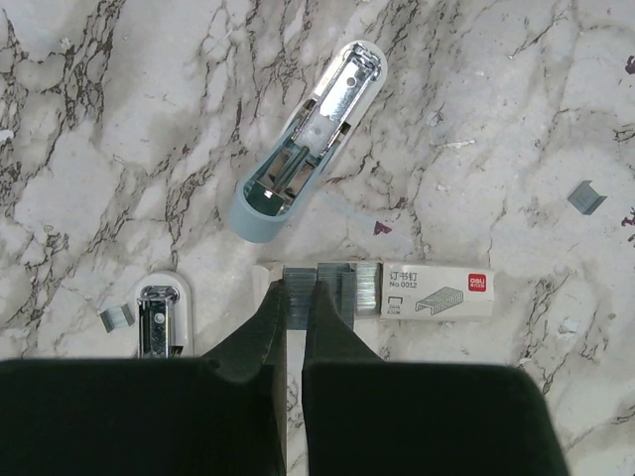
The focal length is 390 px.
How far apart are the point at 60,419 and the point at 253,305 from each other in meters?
0.18

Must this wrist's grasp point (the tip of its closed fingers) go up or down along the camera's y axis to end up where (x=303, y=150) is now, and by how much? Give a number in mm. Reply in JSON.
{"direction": "up", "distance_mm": 61}

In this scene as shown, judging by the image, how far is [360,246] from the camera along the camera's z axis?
0.21 m

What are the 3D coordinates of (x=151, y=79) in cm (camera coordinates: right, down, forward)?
(-8.4, -8.1, 19.2)

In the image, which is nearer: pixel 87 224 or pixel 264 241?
pixel 264 241

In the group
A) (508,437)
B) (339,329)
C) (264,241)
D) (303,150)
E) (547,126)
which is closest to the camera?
(508,437)

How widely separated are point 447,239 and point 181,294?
0.468 feet

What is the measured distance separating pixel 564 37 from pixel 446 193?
0.318 feet

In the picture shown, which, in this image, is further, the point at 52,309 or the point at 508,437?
the point at 52,309

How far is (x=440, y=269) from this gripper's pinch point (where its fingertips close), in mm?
76

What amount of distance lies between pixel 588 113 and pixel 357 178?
125 millimetres

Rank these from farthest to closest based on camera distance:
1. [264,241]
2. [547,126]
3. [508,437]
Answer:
[547,126]
[264,241]
[508,437]

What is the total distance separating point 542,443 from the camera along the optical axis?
0.099 ft

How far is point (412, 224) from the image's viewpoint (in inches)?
8.09

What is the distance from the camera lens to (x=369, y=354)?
0.08 metres

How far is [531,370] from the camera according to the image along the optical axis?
219 mm

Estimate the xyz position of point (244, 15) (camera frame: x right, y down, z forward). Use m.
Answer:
(-0.037, -0.111, 0.189)

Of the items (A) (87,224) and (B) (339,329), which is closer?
(B) (339,329)

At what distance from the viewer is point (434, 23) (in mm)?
192

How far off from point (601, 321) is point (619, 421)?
6.3 cm

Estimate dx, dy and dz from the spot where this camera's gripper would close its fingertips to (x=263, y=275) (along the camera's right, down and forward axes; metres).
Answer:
(-0.023, -0.002, 0.052)

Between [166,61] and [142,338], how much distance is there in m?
0.14

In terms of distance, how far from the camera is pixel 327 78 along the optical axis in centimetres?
18.4

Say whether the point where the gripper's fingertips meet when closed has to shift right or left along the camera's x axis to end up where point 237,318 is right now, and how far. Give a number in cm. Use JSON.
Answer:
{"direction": "left", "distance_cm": 3.8}

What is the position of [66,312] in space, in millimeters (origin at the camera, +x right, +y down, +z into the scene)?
(-137, 38, 207)

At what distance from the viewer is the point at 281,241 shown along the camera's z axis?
205mm

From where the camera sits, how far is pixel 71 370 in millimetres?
34
